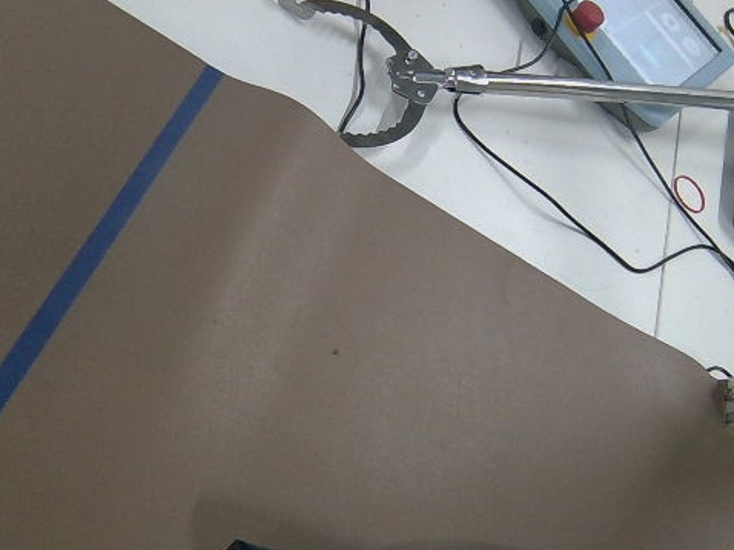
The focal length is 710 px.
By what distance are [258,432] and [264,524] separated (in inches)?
1.55

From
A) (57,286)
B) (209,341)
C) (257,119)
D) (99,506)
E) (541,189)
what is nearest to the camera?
(99,506)

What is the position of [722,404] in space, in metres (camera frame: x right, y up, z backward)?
(0.224, -0.082, -0.452)

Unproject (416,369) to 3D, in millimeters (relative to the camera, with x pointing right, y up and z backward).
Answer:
(26, -49, -366)

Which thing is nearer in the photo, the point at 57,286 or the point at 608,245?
the point at 57,286

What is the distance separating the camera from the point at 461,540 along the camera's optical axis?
33.7cm

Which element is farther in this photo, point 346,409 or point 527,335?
point 527,335

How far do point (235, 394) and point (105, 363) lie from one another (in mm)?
57

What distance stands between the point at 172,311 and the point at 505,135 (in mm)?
405

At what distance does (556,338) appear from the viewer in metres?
0.418

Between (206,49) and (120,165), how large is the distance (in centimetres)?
21.6

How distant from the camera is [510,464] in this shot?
368 millimetres

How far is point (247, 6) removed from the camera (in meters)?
0.558

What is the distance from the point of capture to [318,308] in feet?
1.164

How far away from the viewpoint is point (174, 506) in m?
0.285

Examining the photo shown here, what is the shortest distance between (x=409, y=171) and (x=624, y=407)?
24.6 centimetres

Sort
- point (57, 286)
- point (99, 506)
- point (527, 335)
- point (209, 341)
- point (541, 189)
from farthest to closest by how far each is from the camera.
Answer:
point (541, 189)
point (527, 335)
point (209, 341)
point (57, 286)
point (99, 506)

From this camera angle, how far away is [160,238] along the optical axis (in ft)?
1.088

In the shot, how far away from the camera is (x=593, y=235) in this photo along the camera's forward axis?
0.635 meters

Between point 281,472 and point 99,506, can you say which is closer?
point 99,506

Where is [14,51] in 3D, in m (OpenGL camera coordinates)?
(-0.167, 0.106, -0.337)

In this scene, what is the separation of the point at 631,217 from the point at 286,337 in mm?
444

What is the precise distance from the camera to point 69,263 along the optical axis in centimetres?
30.7
